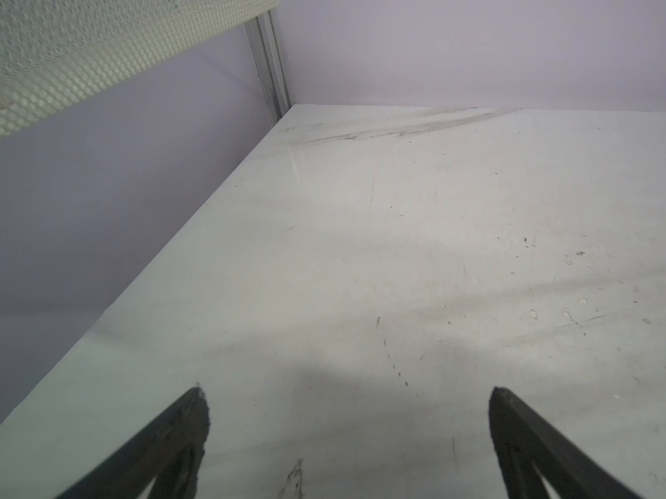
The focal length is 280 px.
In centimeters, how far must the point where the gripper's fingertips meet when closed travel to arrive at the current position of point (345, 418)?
6.2

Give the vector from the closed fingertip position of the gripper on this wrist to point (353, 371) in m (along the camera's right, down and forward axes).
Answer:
(0.005, 0.017, 0.067)

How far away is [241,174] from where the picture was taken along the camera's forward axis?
33.4 cm

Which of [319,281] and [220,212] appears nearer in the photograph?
[319,281]

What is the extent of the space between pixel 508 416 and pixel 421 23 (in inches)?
15.16

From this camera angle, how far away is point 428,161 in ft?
0.94

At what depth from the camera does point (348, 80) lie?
39.3 cm

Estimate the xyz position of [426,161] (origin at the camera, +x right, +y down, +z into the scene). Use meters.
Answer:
(0.099, -0.086, 0.287)

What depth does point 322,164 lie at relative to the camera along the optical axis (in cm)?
31.7

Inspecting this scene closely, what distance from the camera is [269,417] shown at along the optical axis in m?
0.15

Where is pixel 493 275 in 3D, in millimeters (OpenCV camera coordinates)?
(111, 17, 186)

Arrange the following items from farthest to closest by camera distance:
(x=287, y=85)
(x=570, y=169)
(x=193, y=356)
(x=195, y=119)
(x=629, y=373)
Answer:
(x=287, y=85), (x=195, y=119), (x=570, y=169), (x=193, y=356), (x=629, y=373)

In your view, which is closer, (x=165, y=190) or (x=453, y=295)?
(x=453, y=295)

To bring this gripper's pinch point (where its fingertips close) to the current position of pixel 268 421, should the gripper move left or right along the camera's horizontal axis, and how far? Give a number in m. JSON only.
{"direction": "left", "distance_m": 0.042}

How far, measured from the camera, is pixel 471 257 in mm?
199

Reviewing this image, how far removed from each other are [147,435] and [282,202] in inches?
8.96

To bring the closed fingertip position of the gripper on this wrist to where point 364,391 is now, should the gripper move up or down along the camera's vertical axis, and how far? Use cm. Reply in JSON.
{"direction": "down", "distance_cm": 2.4}

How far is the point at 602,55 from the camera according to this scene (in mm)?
280

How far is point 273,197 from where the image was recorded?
292 millimetres

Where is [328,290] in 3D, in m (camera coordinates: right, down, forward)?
(-0.002, 0.028, 0.202)

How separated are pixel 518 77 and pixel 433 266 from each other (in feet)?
0.93

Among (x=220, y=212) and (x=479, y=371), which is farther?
(x=220, y=212)

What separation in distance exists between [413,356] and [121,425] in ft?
0.56

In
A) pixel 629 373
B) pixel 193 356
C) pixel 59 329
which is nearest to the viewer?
pixel 629 373

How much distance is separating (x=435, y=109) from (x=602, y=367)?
1.081 feet

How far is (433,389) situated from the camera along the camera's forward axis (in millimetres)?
148

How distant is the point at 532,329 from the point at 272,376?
156 mm
